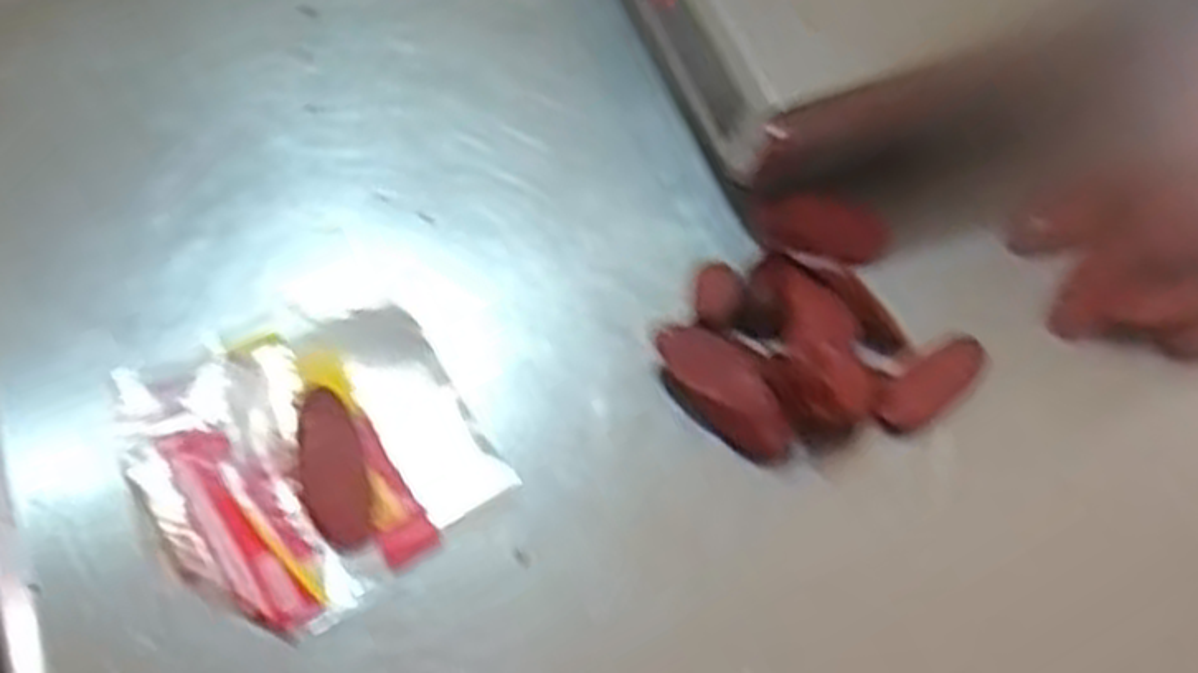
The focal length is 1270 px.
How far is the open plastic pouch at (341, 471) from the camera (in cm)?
72.9
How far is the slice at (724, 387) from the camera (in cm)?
75.7
